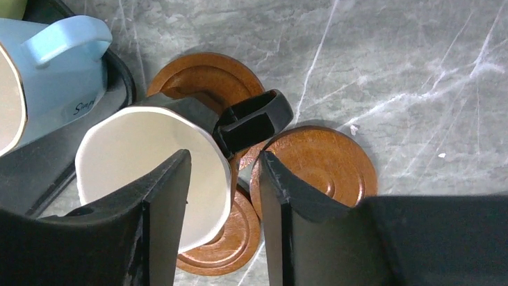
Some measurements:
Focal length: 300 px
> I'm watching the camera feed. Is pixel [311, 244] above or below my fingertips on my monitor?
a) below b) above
a
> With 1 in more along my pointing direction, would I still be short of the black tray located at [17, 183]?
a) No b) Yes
b
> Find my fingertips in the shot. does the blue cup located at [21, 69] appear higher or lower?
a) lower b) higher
b
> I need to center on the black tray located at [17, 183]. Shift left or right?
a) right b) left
b
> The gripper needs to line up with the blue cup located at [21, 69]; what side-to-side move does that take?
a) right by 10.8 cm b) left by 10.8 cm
b
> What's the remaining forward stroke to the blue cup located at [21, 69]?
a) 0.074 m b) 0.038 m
b
